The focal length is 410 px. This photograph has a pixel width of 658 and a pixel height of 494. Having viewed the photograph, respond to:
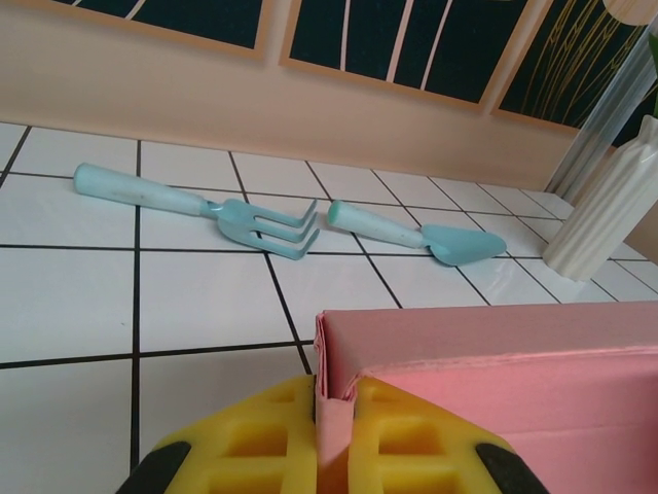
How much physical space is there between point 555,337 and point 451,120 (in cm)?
59.8

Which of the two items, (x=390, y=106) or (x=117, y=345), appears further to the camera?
(x=390, y=106)

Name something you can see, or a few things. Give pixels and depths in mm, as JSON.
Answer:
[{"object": "teal fork", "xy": [221, 211], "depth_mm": 359}]

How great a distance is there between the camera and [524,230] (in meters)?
0.557

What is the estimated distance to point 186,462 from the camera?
5.9 centimetres

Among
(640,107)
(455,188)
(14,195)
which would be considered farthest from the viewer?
(640,107)

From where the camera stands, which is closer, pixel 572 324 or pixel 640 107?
pixel 572 324

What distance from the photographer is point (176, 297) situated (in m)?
0.276

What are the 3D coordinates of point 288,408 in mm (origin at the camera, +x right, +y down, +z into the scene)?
(-7, 29, 75)

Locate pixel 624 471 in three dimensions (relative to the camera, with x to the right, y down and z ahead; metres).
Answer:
(0.087, 0.065, 0.118)

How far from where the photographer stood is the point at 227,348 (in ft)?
0.831

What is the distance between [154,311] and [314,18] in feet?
1.261

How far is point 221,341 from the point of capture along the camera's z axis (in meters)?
0.256

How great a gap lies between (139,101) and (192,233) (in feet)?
0.718

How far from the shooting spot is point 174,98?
46.8 cm

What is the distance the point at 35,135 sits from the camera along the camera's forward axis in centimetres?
39.3

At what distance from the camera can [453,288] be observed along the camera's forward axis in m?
0.385

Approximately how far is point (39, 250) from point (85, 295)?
55 mm
